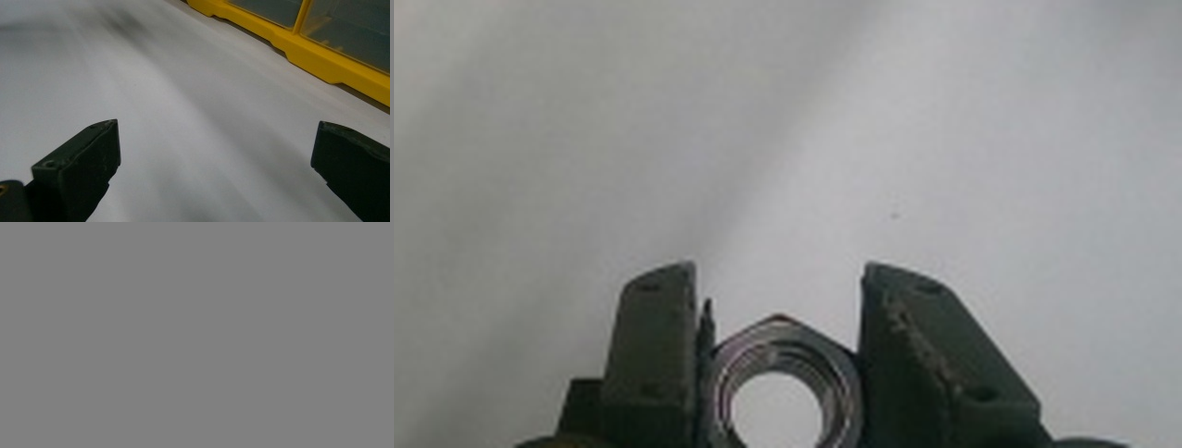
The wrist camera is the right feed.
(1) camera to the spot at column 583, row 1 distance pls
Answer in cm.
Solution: 21.4 cm
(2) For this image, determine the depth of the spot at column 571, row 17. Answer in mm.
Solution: 212 mm
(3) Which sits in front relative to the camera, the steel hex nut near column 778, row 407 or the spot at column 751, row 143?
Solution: the steel hex nut near column 778, row 407
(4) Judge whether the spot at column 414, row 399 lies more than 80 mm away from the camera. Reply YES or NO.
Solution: YES
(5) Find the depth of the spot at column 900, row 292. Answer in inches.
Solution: 3.8 in
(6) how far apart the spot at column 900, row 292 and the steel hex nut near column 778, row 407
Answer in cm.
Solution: 8.7 cm
